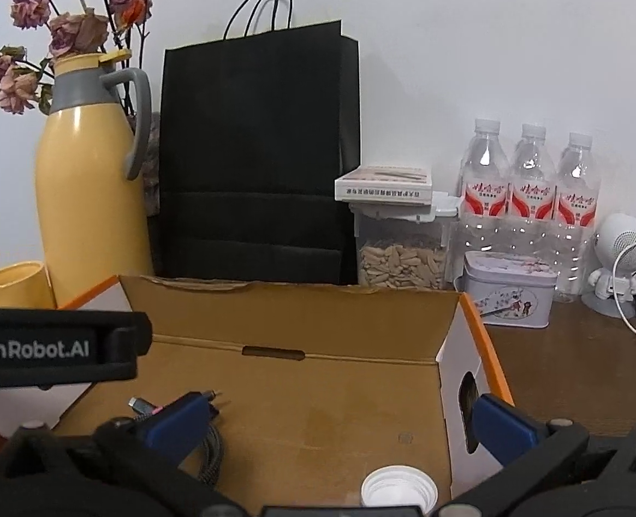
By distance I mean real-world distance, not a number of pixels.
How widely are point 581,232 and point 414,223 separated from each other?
233 mm

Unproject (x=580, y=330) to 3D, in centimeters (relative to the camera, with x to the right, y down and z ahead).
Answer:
(30.5, 7.7, 39.6)

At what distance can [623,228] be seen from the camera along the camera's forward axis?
410mm

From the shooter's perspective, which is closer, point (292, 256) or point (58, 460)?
point (58, 460)

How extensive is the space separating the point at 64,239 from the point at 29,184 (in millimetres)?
543

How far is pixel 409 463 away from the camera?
23.1 cm

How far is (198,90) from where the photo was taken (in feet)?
1.56

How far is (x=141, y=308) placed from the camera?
0.38 m

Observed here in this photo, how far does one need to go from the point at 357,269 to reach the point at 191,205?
0.23m

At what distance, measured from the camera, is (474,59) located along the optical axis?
463mm

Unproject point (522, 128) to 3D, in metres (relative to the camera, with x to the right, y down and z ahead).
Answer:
(0.256, -0.173, 0.454)

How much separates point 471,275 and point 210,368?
28.1cm

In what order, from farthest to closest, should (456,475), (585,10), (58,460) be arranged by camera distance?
(585,10), (456,475), (58,460)

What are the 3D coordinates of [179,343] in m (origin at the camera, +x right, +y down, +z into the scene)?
(-0.136, 0.080, 0.377)

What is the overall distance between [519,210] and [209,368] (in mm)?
395

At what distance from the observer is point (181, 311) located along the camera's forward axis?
0.37m

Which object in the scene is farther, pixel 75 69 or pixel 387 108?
pixel 387 108

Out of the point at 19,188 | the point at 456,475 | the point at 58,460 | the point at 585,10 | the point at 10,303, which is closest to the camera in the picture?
the point at 58,460

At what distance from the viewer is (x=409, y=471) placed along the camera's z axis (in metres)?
0.20

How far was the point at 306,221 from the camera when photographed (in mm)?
467

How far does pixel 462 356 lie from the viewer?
0.27 meters

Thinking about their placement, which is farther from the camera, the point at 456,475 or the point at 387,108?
the point at 387,108

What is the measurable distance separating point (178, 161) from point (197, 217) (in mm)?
80
